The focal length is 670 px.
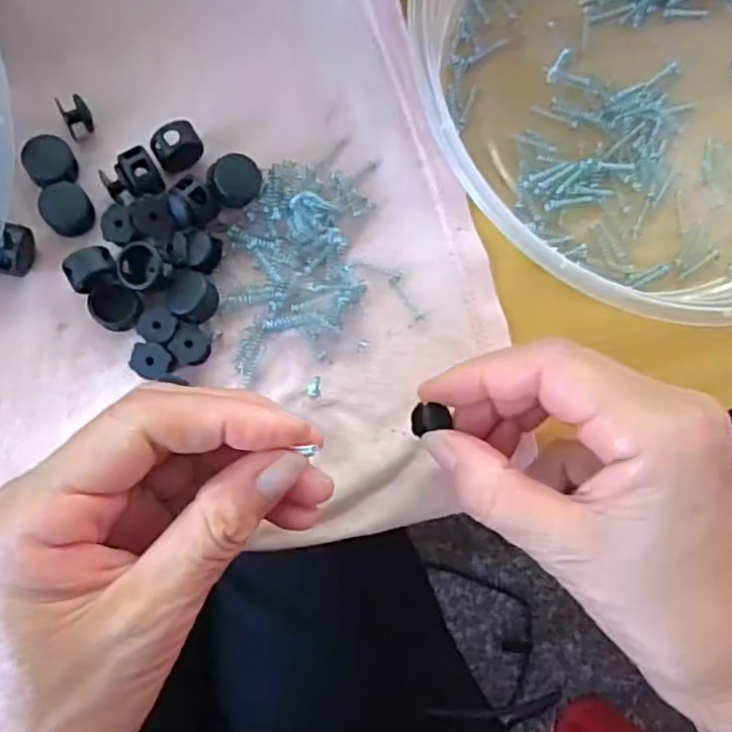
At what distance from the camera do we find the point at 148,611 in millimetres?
170

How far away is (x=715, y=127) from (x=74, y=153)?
0.854 ft

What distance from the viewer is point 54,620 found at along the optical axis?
162 millimetres

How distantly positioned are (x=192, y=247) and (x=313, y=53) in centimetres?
9.7

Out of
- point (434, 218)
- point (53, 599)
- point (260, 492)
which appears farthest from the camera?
point (434, 218)

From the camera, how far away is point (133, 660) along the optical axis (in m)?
0.168

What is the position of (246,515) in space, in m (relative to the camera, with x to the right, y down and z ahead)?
(-0.034, 0.043, 0.186)

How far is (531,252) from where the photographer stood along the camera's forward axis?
23.7 cm

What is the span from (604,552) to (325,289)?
0.135 m

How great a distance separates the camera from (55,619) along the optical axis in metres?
0.163

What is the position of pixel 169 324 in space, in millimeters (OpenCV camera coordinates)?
(-70, -13, 239)

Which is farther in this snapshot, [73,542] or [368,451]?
[368,451]

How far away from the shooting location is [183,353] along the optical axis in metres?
0.239

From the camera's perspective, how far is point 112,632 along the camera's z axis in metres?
0.166

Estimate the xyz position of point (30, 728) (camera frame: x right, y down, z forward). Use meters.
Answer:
(-0.085, 0.093, 0.161)

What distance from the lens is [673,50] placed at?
11.75 inches

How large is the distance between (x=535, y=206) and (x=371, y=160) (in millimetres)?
68

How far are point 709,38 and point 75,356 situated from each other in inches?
11.55

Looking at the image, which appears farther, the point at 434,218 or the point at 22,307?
the point at 434,218

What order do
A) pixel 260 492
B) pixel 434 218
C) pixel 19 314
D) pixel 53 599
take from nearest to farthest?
pixel 53 599 → pixel 260 492 → pixel 19 314 → pixel 434 218

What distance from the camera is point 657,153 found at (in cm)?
28.7

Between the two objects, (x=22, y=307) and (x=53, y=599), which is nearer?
(x=53, y=599)
